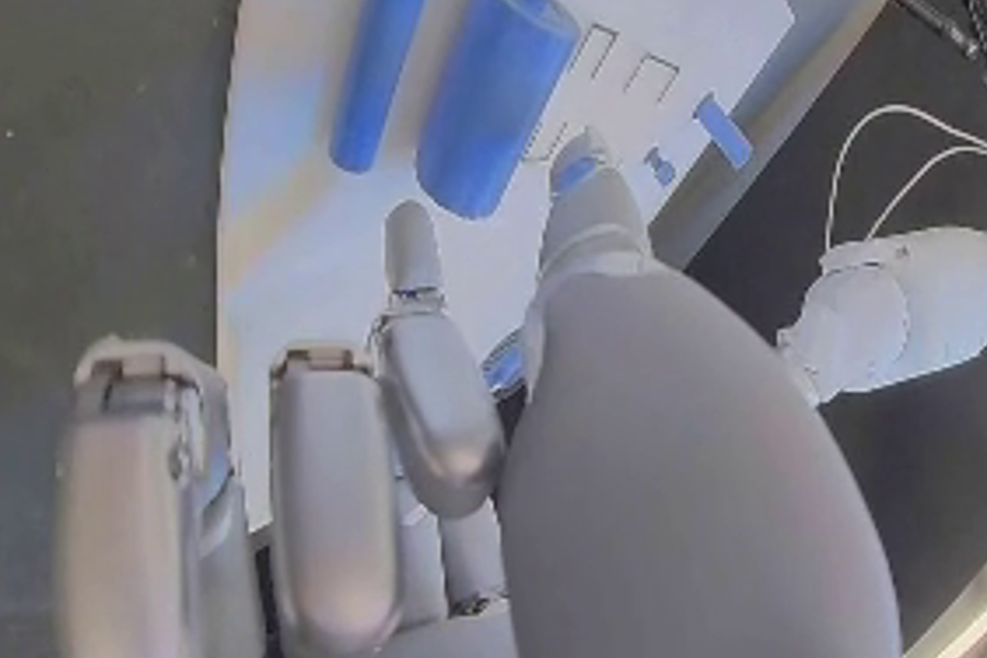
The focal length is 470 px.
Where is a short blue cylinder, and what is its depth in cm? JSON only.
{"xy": [505, 61], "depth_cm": 12.2}
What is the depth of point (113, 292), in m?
0.111
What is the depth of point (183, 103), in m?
0.095
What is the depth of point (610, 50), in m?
0.169
